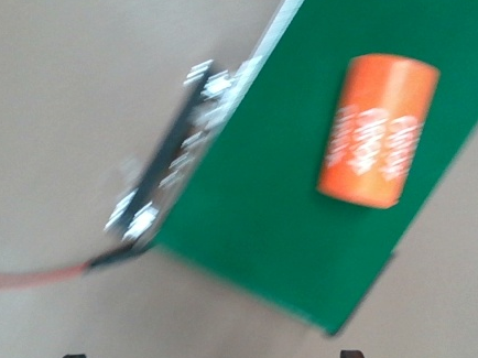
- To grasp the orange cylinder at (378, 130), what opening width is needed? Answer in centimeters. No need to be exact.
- 5 cm
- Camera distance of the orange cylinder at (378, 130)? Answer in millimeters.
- 249 mm
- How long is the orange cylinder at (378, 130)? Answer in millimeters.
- 88 mm
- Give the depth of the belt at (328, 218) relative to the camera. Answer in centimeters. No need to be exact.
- 28 cm
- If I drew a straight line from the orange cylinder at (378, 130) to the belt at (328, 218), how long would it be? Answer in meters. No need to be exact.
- 0.07 m
